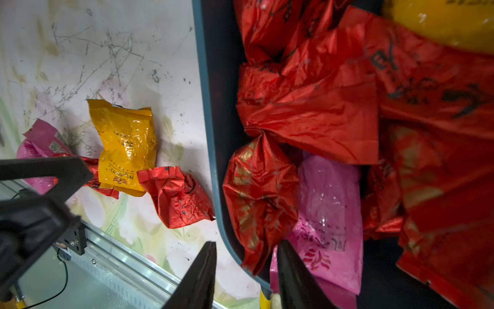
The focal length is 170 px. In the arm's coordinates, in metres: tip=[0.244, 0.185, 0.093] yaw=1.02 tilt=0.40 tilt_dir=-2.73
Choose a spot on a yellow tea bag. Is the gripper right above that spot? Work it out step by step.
Yellow tea bag: pixel (124, 127)
Where the gripper would land: (253, 231)
Gap right in the image ~ -0.149 m
Gap up in the image ~ 0.052 m
Image right, in the arm's axes = (cos(yaw), sin(yaw)) = (cos(1.02), sin(1.02)) = (0.523, 0.852)
Image up, in the arm's axes = (-sin(yaw), cos(yaw)) = (-0.852, 0.523)
Move = gap right * image right + gap up * image up = -0.149 * (0.523, 0.852) + 0.052 * (-0.852, 0.523) = (-0.122, -0.100) m
Target = tip + move = (0.244, 0.185) + (-0.122, -0.100) = (0.122, 0.085) m
Length of the move = sqrt((-0.122)**2 + (-0.100)**2) = 0.158 m
Lined up (within 0.02 m)? 0.158 >= 0.02, so no
